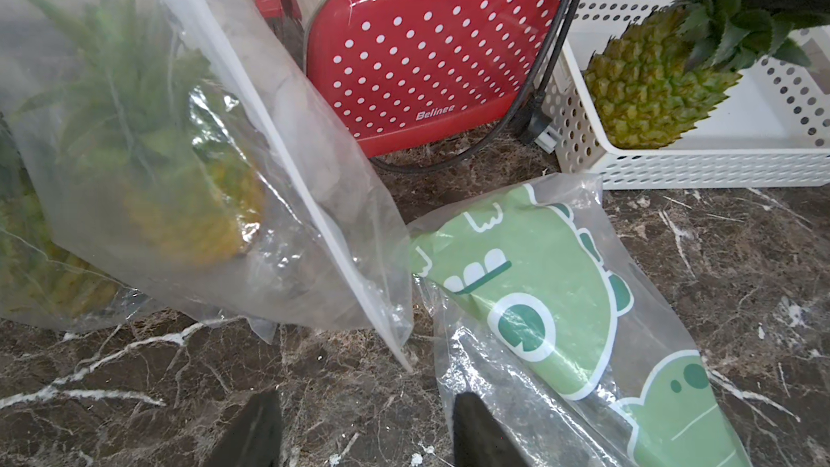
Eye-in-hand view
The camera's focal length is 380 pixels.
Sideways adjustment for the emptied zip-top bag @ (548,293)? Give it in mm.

124 millimetres right.

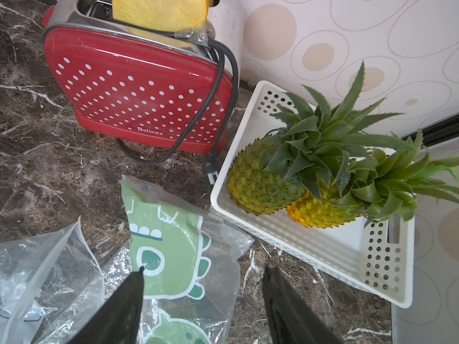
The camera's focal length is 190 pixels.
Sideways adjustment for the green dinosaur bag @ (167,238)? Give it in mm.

48 millimetres left.

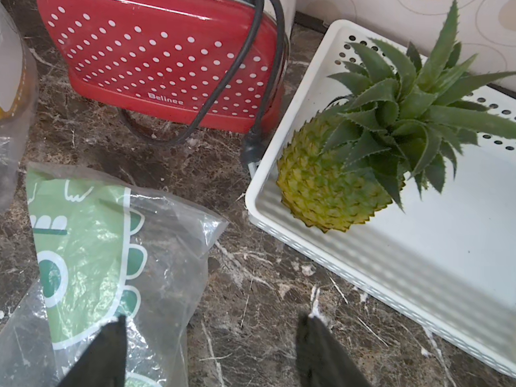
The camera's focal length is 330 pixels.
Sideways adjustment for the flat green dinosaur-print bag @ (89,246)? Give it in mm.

107 millimetres left.

